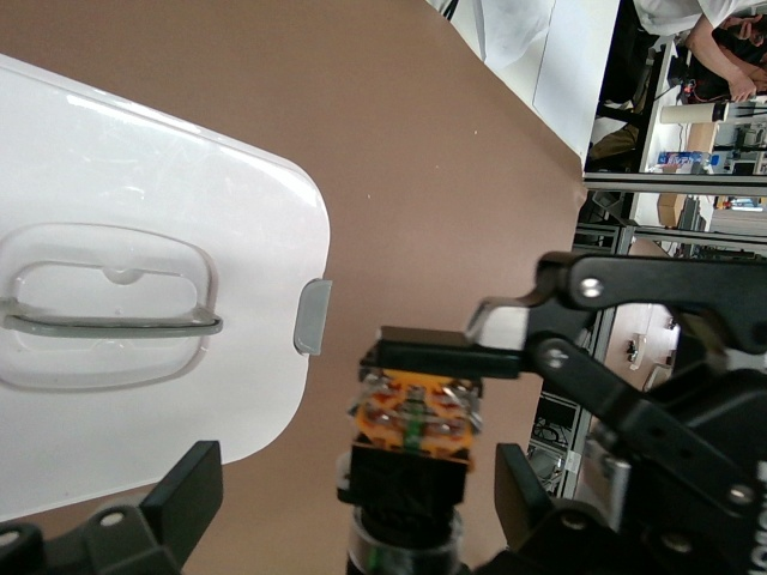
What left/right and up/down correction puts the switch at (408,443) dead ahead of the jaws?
1.8 centimeters to the right, then 0.6 centimeters up
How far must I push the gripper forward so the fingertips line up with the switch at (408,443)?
0.6 centimeters
